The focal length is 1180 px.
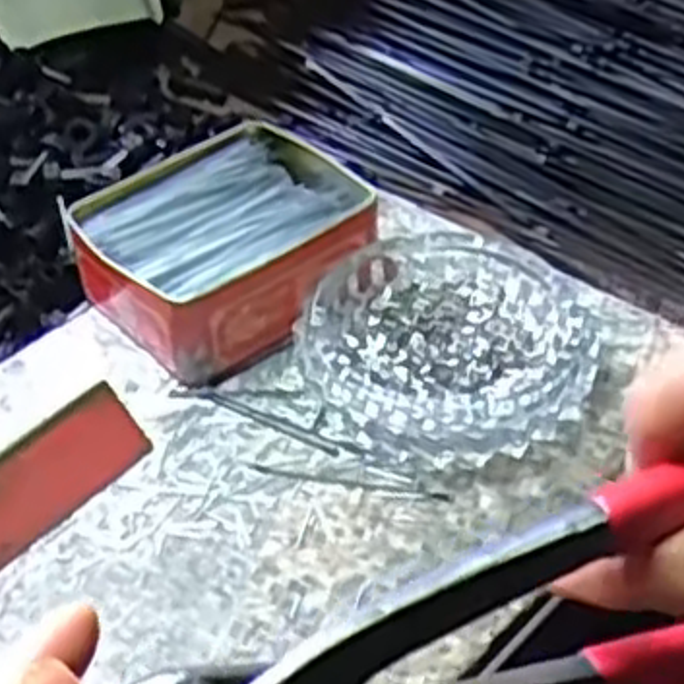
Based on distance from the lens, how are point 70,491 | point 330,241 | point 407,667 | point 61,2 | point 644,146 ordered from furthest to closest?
point 61,2
point 644,146
point 330,241
point 70,491
point 407,667

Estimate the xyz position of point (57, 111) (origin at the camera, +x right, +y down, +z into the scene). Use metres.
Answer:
(-0.158, -0.128, 0.648)

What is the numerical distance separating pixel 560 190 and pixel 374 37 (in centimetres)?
20.4

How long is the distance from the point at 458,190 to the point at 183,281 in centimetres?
19.2

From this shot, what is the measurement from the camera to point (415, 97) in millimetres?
712

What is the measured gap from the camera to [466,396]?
1.610ft

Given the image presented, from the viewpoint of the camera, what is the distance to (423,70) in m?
0.734

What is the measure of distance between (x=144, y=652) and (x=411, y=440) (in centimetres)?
13.1

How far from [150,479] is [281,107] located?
331 millimetres

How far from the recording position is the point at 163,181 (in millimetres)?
577

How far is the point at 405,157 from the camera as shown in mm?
681

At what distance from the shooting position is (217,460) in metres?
0.492

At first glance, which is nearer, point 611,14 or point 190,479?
point 190,479

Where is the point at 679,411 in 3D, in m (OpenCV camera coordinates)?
(0.060, 0.012, 0.214)

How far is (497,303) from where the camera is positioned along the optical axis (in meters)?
0.544

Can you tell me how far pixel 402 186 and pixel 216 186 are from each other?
13.3cm

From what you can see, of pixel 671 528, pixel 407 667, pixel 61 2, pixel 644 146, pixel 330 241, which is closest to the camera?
pixel 671 528

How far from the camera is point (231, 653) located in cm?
42.0

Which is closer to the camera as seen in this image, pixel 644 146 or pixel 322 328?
pixel 322 328

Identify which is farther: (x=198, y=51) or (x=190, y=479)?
(x=198, y=51)

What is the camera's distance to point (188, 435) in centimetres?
50.5

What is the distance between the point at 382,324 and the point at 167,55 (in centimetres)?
35.6

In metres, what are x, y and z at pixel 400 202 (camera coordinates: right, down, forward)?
(0.030, -0.073, 0.621)
